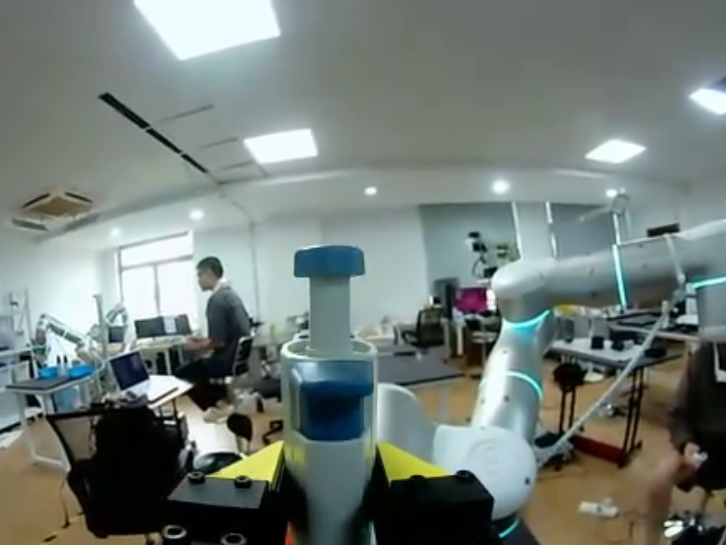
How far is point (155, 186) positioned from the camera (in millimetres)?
3383

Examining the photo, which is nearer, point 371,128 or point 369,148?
point 371,128

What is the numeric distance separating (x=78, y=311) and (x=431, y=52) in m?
5.812

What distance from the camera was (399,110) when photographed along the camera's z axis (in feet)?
8.811

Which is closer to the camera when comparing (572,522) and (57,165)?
(572,522)

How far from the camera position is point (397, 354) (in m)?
2.526

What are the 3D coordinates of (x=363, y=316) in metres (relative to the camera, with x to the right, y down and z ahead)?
(0.003, 0.662, 5.286)

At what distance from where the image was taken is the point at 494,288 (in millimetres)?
607

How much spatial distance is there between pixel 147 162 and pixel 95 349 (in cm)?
173.9

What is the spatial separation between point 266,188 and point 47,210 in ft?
8.922

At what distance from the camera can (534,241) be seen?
5691 millimetres

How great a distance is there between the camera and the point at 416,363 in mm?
2206

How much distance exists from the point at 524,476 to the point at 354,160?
376.0 centimetres

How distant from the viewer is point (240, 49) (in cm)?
162.6

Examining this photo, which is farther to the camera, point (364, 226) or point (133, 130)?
point (364, 226)

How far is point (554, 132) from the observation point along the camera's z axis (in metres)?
2.976

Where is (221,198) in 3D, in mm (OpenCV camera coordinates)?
(-1674, -927, 3960)

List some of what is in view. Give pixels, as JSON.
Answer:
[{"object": "pipette", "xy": [333, 396]}]
